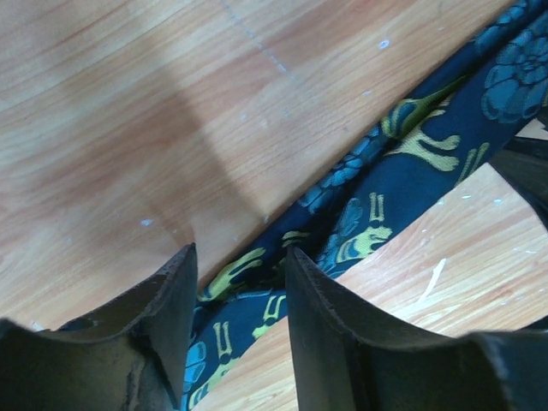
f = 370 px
The blue-patterned fabric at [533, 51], left or right of the fingertips, and how much?
Options: 10.0 cm to the left | 10.0 cm to the right
10.0 cm to the right
How far is the blue-patterned fabric beyond where the jaws currently end, along the gripper axis?
Options: 2.3 cm | 4.0 cm
4.0 cm
